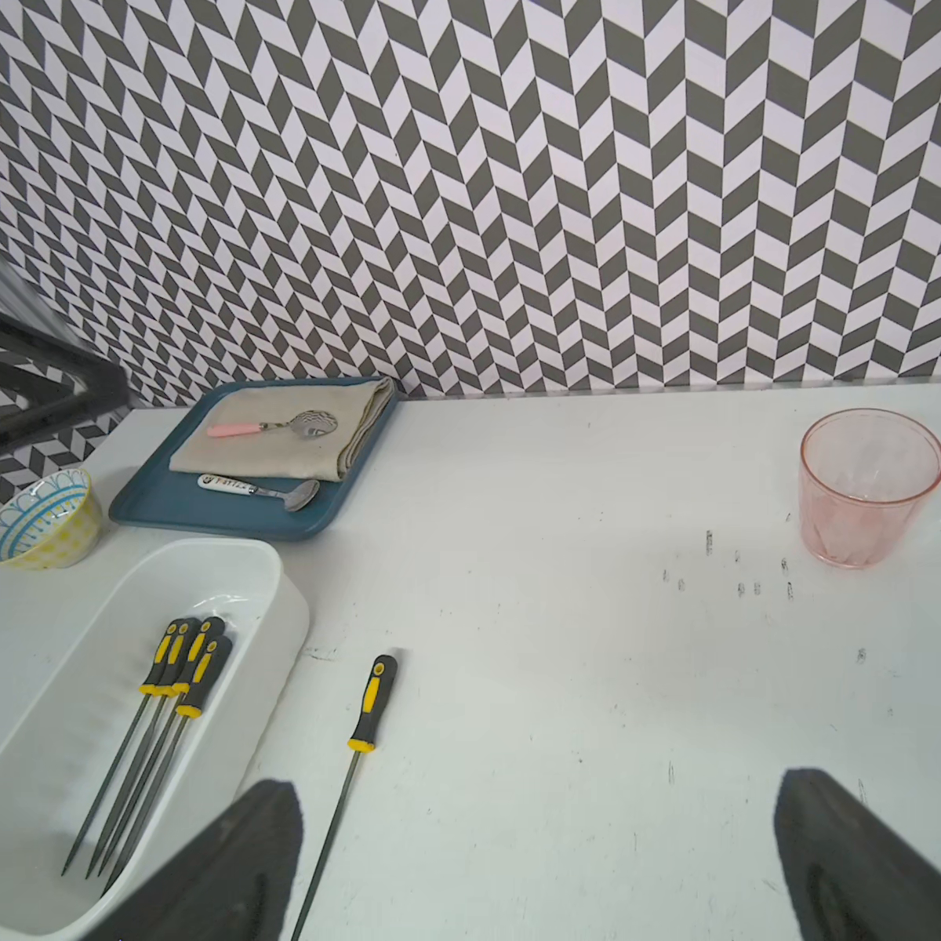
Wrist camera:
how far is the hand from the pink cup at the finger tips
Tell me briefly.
The pink cup lies roughly 14 inches from the fingertips.
